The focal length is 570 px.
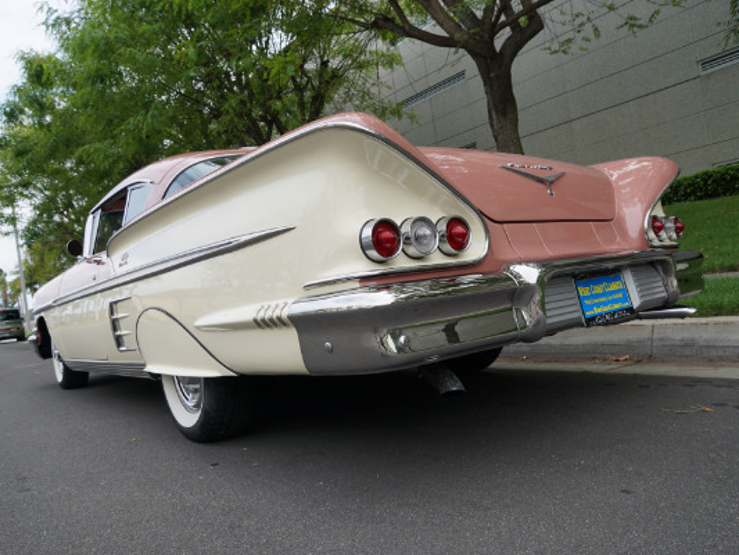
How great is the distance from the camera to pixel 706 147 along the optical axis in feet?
39.8

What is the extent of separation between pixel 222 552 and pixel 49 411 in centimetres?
370

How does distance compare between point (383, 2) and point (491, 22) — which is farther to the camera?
point (383, 2)

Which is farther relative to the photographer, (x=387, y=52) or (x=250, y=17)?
(x=387, y=52)

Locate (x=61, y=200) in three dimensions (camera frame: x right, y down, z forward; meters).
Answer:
(-10.21, -2.55, 18.92)

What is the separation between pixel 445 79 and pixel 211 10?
32.8 ft

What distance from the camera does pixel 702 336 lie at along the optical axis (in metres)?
3.75

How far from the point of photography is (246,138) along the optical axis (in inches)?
453

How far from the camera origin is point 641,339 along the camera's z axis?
4.01m

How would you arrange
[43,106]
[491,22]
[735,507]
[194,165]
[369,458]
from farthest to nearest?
[43,106] > [491,22] > [194,165] > [369,458] > [735,507]

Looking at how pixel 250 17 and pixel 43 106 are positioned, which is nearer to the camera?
pixel 250 17

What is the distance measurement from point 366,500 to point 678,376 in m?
2.18

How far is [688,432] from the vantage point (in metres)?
2.47

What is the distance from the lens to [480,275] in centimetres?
215

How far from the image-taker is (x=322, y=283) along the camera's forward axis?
2.04 meters

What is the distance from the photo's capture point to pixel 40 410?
16.3 ft

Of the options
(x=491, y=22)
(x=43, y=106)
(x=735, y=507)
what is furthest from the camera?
(x=43, y=106)

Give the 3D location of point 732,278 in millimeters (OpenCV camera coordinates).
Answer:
(3491, 7, 5526)

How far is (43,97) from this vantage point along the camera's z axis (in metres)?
12.9

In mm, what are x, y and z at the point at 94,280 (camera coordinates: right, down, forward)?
(-1868, 24, 3883)

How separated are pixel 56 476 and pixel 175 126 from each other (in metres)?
9.33

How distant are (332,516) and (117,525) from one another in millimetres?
867

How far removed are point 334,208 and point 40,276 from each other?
42.5 meters
